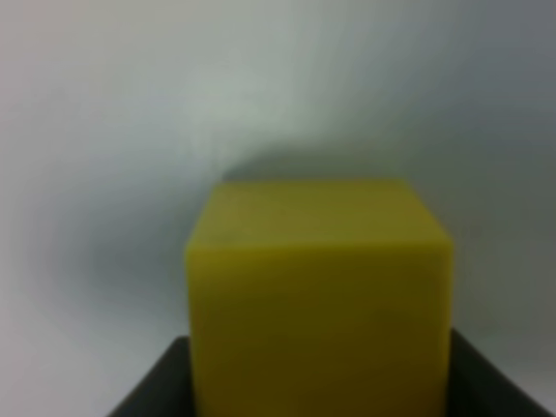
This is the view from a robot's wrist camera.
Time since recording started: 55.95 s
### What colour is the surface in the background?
Pale grey

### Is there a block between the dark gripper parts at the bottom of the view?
Yes, there is a block between them.

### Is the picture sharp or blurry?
Blurry

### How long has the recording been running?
55.95 s

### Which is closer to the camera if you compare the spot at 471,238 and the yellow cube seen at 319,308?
yellow cube seen at 319,308

